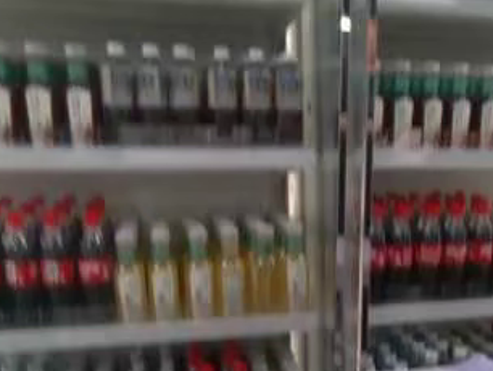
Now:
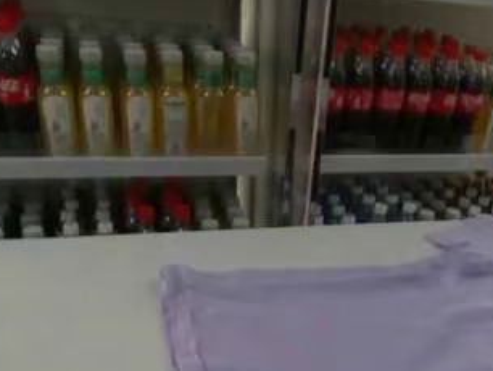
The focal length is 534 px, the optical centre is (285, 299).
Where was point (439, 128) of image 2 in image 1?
[478, 275]
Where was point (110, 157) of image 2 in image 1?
[174, 322]
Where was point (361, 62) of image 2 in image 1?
[398, 223]
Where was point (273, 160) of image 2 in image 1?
[323, 316]
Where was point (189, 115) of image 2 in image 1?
[245, 281]
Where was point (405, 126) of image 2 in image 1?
[446, 276]
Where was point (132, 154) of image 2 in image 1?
[194, 318]
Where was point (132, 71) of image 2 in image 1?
[195, 248]
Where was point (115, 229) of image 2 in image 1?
out of view
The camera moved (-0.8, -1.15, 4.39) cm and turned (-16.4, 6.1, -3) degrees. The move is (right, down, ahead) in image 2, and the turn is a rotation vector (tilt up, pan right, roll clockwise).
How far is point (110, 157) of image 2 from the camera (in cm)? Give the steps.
Same point in image 1: (174, 322)
Lens distortion: small
Corrected for the turn = (174, 322) rotated by (16.4, -6.1, 3) degrees = (111, 157)
Parallax in x = 111 - 110 = 1 px, too small to triangulate
Depth by eye ~ 102.7 cm
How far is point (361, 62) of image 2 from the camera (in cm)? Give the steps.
Same point in image 1: (398, 223)
Lens distortion: small
Corrected for the turn = (398, 223) rotated by (16.4, -6.1, 3) degrees = (355, 64)
Parallax in x = 355 - 361 = -6 px, too small to triangulate
Depth by eye ~ 113.1 cm
